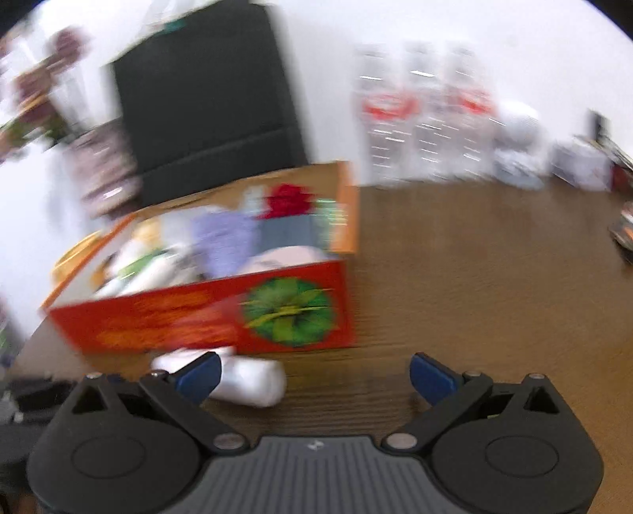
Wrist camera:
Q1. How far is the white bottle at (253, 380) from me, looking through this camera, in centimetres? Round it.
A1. 15

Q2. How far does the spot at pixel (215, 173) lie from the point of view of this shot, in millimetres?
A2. 355

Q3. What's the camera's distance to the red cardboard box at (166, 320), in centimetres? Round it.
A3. 19

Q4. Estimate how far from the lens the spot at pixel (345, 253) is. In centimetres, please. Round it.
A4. 15

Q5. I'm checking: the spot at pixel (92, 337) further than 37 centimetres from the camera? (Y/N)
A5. N

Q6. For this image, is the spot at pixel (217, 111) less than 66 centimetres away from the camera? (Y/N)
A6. Y

